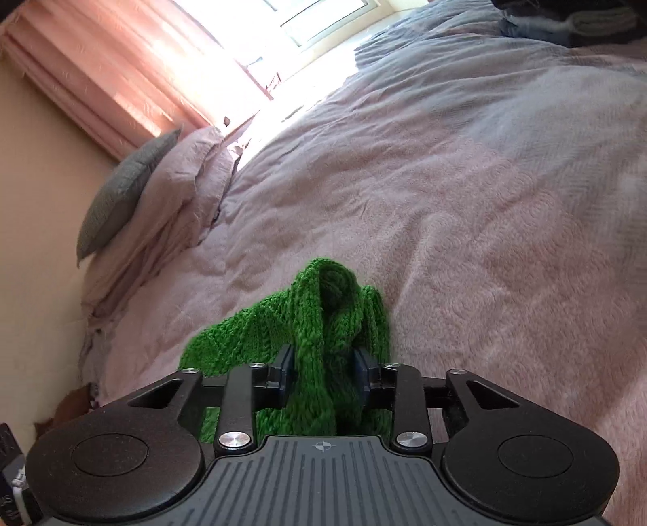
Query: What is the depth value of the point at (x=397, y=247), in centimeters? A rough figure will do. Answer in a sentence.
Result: The distance from the camera to the point at (x=397, y=247) is 23 centimeters.
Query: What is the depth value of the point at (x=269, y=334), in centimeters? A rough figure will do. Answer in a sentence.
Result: The distance from the camera to the point at (x=269, y=334) is 16 centimeters.
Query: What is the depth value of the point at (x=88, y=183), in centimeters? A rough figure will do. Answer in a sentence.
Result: The distance from the camera to the point at (x=88, y=183) is 138 centimeters.
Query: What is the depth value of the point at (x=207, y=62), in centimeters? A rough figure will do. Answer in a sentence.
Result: The distance from the camera to the point at (x=207, y=62) is 127 centimeters.
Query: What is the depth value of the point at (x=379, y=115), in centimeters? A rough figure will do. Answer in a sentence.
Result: The distance from the camera to the point at (x=379, y=115) is 41 centimeters.
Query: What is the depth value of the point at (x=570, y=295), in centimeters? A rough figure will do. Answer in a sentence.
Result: The distance from the camera to the point at (x=570, y=295) is 12 centimeters.
